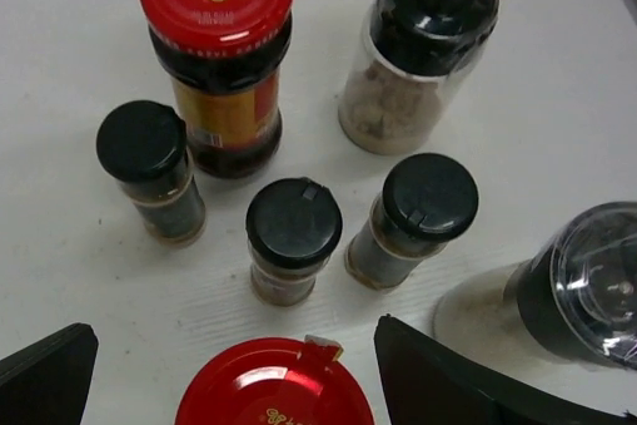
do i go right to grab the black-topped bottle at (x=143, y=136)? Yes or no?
no
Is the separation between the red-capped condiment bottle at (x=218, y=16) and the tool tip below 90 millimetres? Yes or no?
no
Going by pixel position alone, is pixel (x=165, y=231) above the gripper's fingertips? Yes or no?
yes
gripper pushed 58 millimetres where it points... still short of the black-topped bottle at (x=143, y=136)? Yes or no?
yes
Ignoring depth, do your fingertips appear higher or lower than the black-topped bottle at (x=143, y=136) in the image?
lower
